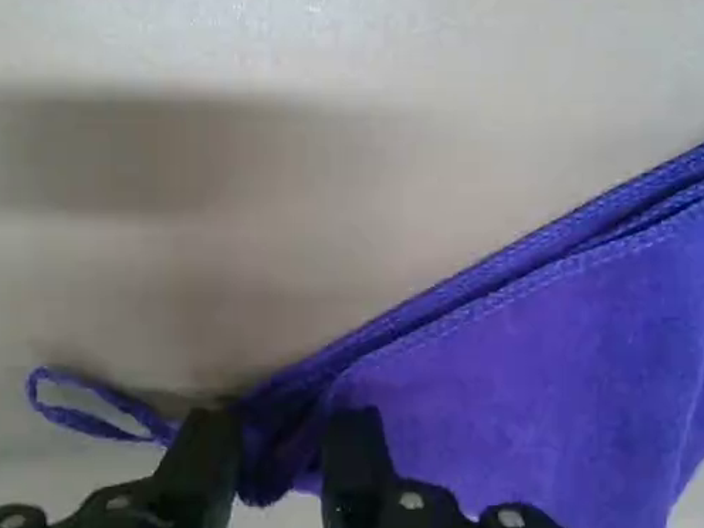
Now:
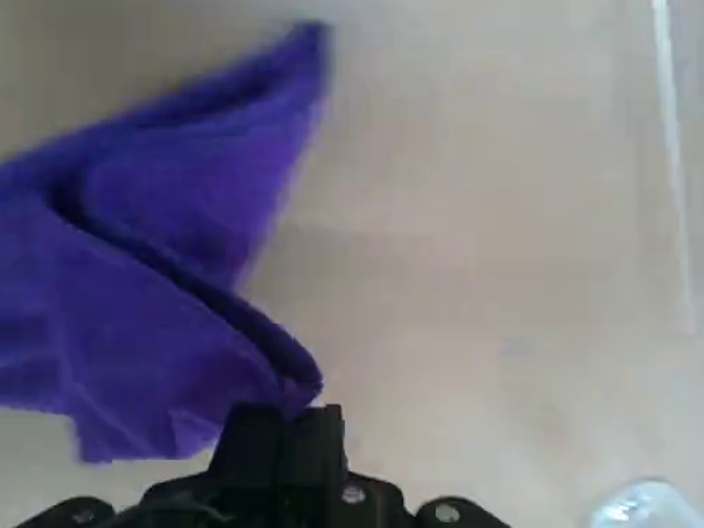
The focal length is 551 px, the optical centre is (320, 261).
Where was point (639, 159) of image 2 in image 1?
out of view
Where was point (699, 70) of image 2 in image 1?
out of view
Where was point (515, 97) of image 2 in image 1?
out of view
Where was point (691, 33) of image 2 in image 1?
out of view
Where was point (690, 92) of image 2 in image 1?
out of view
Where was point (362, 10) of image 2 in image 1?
out of view
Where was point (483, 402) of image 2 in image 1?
out of view
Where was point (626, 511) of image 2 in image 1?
out of view
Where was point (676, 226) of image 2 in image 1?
out of view
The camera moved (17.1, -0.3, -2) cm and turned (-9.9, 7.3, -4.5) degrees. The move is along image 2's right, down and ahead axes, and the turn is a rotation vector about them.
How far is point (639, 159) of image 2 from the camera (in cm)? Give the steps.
In image 1: out of view, so can't triangulate
Depth ≈ 28.5 cm
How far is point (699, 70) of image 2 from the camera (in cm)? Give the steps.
In image 1: out of view, so can't triangulate
Depth ≈ 26.7 cm
